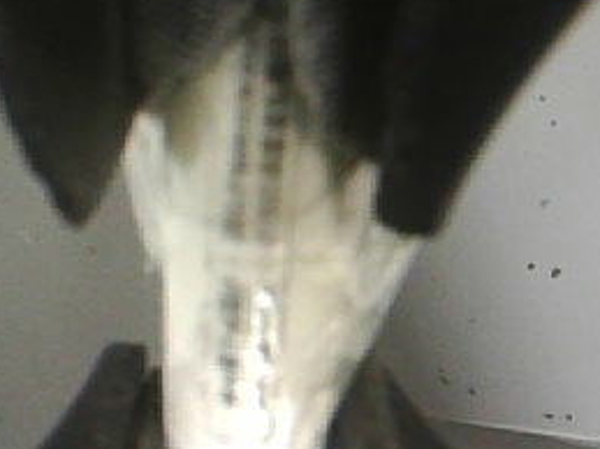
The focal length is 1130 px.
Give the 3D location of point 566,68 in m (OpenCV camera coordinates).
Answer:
(0.146, -0.086, 0.628)

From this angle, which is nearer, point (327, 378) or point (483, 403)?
point (327, 378)

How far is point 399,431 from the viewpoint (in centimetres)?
10.1

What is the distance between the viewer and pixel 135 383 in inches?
4.27

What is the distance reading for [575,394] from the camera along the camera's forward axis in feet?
2.058

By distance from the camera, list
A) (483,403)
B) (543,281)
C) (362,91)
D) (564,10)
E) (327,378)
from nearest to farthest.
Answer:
(564,10), (362,91), (327,378), (543,281), (483,403)

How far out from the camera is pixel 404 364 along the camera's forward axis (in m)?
0.790

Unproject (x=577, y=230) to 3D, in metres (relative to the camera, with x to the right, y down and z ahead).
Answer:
(0.150, 0.003, 0.622)

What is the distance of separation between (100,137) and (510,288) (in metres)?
0.618

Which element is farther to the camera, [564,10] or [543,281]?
[543,281]

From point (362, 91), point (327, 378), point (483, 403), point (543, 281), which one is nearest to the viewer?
point (362, 91)

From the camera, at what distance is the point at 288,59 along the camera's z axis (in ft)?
0.237

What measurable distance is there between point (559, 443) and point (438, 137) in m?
0.617

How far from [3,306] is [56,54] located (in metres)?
0.947

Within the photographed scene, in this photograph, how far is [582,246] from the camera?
619 millimetres

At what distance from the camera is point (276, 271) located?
0.086 meters

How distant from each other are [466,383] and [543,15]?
68.0 centimetres

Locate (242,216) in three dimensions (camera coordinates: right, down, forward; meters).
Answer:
(-0.004, -0.001, 0.083)

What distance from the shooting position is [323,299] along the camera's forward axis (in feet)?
0.296

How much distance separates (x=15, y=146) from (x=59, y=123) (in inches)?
36.65

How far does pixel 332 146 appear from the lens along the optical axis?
0.080m

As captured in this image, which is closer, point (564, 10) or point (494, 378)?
point (564, 10)
